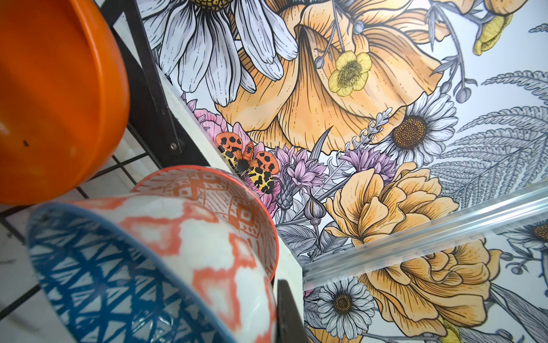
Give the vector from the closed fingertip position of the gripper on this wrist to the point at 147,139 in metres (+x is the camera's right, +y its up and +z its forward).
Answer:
(-0.116, 0.088, 0.090)

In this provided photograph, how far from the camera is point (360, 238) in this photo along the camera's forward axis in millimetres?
446

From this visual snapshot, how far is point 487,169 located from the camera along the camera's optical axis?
0.343 m

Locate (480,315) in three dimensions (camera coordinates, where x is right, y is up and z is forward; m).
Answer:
(0.320, -0.186, 0.288)

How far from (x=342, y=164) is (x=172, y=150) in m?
0.301

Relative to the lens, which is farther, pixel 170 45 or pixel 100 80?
pixel 170 45

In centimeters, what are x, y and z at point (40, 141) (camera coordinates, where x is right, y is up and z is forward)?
(-13.9, 2.3, 11.7)

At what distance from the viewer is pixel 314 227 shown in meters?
0.449

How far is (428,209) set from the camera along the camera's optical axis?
0.392 meters

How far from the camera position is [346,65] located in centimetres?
29.8

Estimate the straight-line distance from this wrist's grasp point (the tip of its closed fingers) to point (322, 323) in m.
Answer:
0.405

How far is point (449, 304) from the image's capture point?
315mm

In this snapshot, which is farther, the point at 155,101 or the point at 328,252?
the point at 328,252

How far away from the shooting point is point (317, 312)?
0.429 metres

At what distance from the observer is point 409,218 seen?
0.406 meters

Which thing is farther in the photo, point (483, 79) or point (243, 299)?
point (483, 79)

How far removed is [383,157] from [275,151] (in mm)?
201

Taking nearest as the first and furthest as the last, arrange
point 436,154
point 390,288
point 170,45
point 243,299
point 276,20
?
point 243,299, point 276,20, point 170,45, point 436,154, point 390,288

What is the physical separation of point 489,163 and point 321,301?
406 millimetres

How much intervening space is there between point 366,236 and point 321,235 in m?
0.100

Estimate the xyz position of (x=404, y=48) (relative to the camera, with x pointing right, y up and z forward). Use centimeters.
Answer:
(19.9, 18.4, 28.1)

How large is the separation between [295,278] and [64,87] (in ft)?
1.350

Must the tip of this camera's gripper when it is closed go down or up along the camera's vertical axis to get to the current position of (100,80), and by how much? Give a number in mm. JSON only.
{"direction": "up", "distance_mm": 89}

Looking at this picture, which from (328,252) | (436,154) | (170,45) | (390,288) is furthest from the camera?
(328,252)

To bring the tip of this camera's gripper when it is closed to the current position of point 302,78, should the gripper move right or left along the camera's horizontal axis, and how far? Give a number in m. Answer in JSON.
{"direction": "right", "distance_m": 0.056}

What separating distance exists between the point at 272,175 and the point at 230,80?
18.1 centimetres

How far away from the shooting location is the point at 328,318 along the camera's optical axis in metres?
0.407
